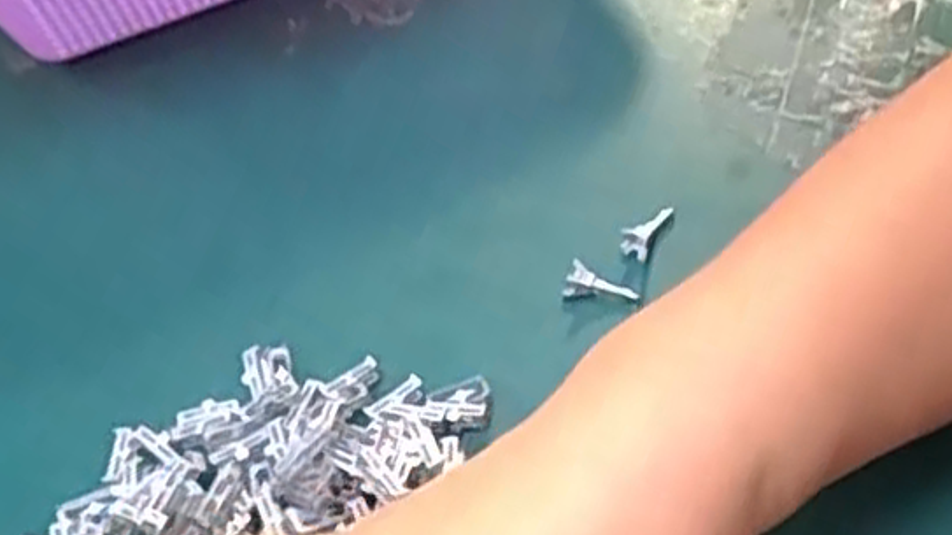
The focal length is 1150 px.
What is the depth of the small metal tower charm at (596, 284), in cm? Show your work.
Edges: (561, 292), (639, 297)
Real size ≈ 2.2 cm
Size in pixels = √((639 − 561)² + (297 − 292)²) = 78 px
Distance = focal length × real size / size in pixels = 1150 × 2.2 / 78 = 32.4 cm
